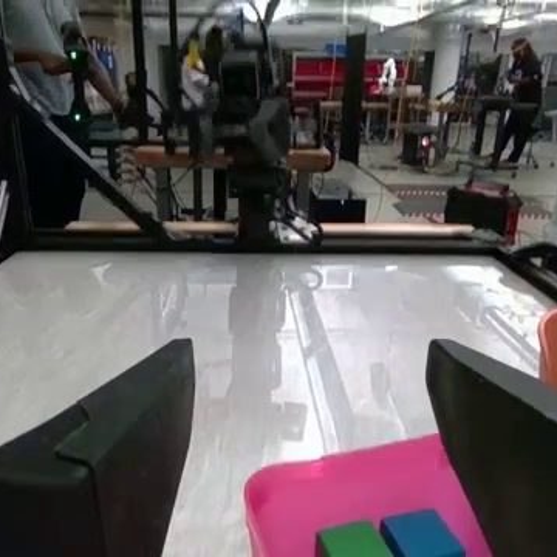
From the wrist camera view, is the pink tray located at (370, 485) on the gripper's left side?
No.

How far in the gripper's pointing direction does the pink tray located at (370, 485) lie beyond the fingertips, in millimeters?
105 mm.

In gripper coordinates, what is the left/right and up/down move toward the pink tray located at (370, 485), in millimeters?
Right by 42 mm, down by 126 mm.

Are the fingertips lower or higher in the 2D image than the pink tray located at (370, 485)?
Higher.

